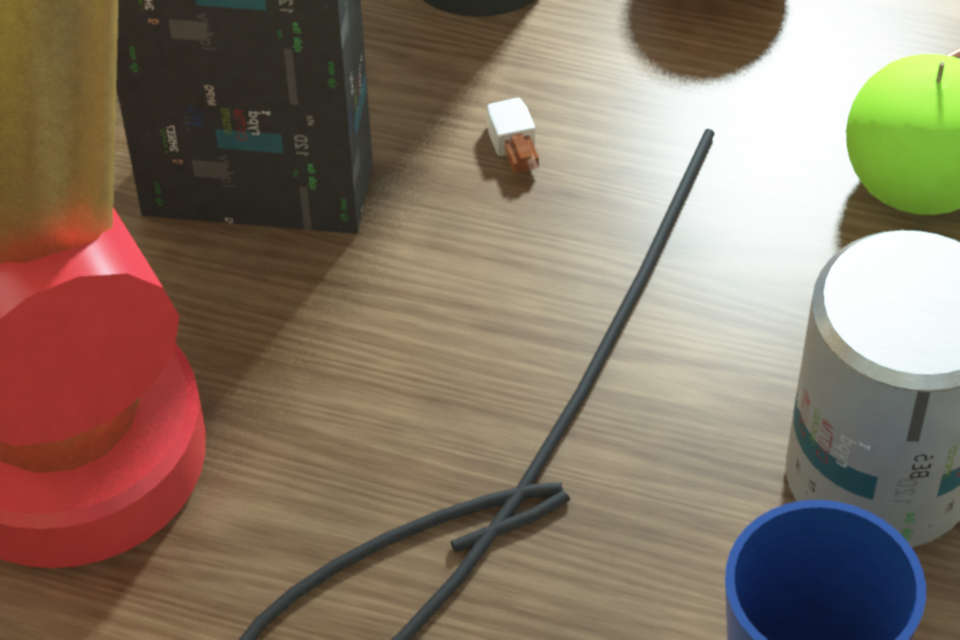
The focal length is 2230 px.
Of the can @ (883,384) and the plug @ (513,134), which sits deeper in the scene? The plug.
Range to point (147,340)? No need to be exact. 31 in.
What's the depth of point (915,370) in this frame? No need to be exact. 31 in.
Is point (96,282) less than 43 in out from the lens? Yes.
